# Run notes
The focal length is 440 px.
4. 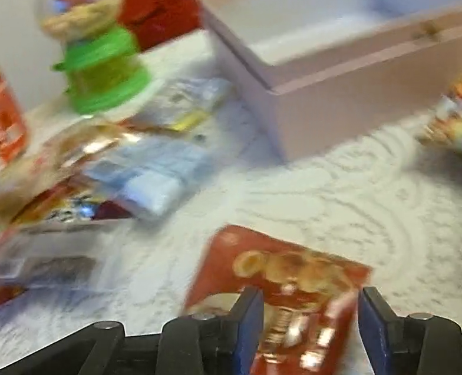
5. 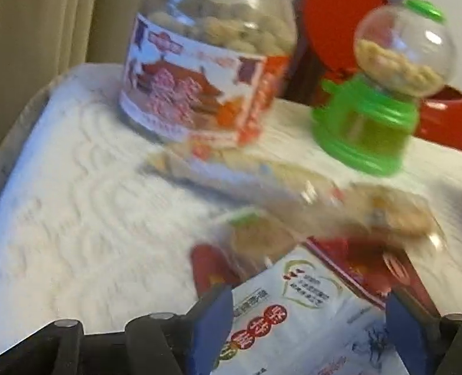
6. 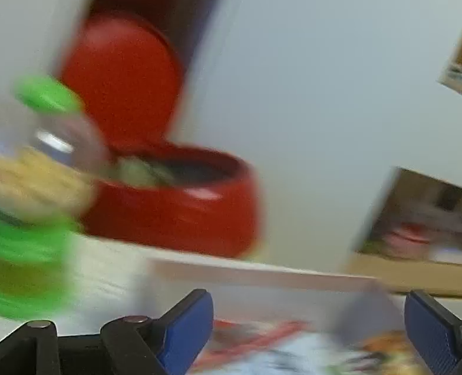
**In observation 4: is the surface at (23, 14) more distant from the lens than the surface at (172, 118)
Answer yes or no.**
yes

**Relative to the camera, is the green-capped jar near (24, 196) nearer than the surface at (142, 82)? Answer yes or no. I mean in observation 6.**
yes

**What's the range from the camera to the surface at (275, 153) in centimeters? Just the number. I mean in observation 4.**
27.0

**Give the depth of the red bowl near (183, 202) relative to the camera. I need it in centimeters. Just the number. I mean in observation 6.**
45.6

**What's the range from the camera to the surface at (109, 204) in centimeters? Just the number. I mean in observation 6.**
44.2

